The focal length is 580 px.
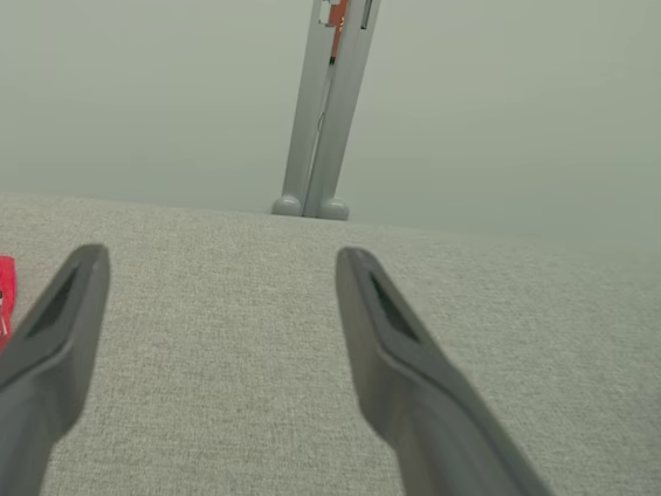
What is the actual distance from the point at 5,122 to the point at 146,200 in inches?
8.03

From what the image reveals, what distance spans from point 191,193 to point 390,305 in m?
0.68

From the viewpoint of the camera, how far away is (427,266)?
0.42 m

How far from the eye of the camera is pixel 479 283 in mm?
403

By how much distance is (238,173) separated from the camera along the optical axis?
2.443ft

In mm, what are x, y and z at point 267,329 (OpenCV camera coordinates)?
(-34, 44, 310)

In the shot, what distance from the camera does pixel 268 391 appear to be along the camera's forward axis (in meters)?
0.27

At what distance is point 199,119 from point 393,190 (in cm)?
28.0

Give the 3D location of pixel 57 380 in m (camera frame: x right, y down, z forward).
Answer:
(-0.038, 0.019, 0.075)

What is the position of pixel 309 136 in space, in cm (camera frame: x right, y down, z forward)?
(-2.7, -14.4, 74.3)

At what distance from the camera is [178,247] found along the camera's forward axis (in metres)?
0.37

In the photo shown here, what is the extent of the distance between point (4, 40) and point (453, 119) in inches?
22.00

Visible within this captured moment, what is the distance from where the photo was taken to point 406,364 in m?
0.08

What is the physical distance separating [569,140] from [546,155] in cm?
3.1

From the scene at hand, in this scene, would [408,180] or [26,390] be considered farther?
[408,180]

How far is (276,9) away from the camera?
654mm

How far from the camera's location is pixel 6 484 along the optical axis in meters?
0.06

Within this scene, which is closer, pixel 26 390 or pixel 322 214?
pixel 26 390

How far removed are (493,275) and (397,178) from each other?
393 mm

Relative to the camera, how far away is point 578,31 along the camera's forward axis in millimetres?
746

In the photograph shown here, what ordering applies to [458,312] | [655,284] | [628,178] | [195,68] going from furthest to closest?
[628,178] > [195,68] > [655,284] > [458,312]

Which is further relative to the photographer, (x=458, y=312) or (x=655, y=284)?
(x=655, y=284)

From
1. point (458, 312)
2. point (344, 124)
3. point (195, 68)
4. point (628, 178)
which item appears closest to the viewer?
point (458, 312)
